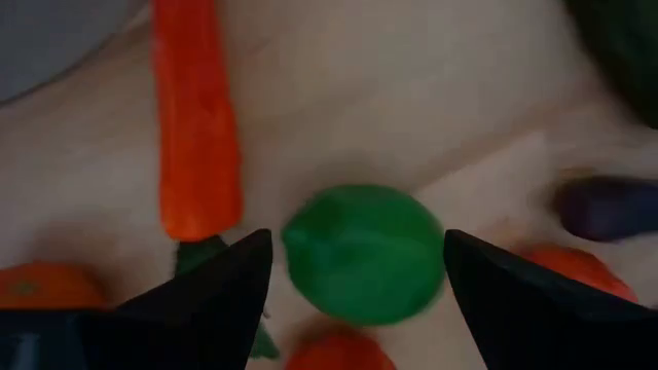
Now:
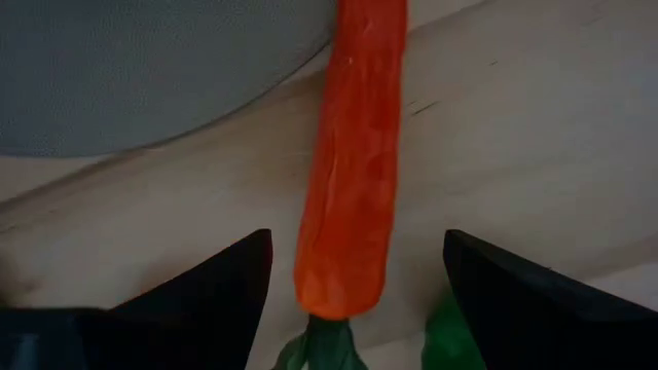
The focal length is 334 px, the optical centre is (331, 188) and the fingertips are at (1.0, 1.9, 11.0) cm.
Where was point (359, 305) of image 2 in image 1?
[222, 225]
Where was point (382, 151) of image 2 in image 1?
[212, 90]
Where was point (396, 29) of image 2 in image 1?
out of view
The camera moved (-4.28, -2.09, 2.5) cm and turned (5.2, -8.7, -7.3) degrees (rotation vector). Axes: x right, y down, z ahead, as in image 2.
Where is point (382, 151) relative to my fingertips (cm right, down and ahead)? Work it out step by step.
In image 1: (212, 90)
Lens distortion: small
With the camera's turn undone = (212, 90) rotated by (-5.2, 8.7, 7.3) degrees = (279, 115)
Shift in x = 279 - 382 = -103 px
Pixels from centre = 279 - 331 = -52 px
Depth = (focal length * move right - pixels from centre * move ahead) / shift = (334 * (-4.28) - (-52) * 2.5) / (-103) = (-1429.52 - (-130)) / (-103) = -1299.52 / (-103) = 12.6 cm
Right of the camera = (x - centre x) * depth / focal length = (382 - 331) * 12.6 / 334 = 1.9 cm
Down from the camera = (y - centre y) * depth / focal length = (151 - 188) * 12.6 / 334 = -1.4 cm
Offset = (right, down, depth) - fingertips = (1.9, -1.4, 12.6) - (1.0, 1.9, 11.0) = (0.9, -3.3, 1.6) cm
Between the fingers? no
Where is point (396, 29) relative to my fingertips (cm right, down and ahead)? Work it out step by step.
In image 1: out of view, so can't triangulate
Depth by eye ≈ 11.4 cm
Right of the camera = (x - centre x) * depth / focal length = (396 - 331) * 11.4 / 334 = 2.2 cm
Down from the camera = (y - centre y) * depth / focal length = (29 - 188) * 11.4 / 334 = -5.4 cm
Offset = (right, down, depth) - fingertips = (2.2, -5.4, 11.4) - (1.0, 1.9, 11.0) = (1.2, -7.3, 0.4) cm
Between the fingers? no
